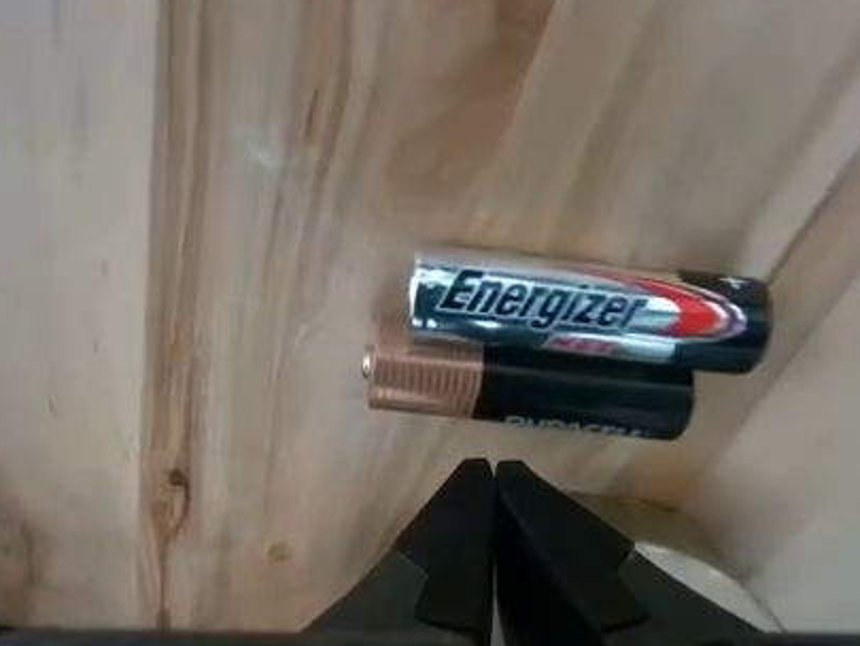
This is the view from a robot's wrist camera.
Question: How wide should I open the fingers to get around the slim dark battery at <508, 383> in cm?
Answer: approx. 1.3cm

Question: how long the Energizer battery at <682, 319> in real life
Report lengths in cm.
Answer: approx. 5.7cm

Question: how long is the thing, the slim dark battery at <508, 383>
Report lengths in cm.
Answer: approx. 5.6cm

